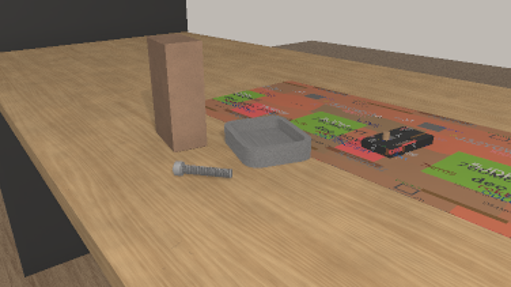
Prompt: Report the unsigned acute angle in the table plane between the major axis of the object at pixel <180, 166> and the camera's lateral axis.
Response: approx. 12 degrees

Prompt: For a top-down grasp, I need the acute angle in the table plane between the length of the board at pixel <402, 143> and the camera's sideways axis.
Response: approx. 34 degrees

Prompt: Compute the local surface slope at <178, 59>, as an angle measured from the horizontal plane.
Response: approx. 90 degrees

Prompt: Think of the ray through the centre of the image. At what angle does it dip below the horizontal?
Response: approx. 22 degrees

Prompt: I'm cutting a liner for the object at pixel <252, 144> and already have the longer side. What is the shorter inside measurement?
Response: approx. 0.07 meters

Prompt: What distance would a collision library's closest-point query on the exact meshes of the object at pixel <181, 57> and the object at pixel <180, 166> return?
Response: approx. 0.05 meters

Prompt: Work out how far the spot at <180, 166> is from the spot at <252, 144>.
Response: approx. 0.10 meters

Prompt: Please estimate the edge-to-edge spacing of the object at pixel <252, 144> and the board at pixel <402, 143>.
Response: approx. 0.07 meters

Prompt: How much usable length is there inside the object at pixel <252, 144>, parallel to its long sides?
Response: approx. 0.09 meters

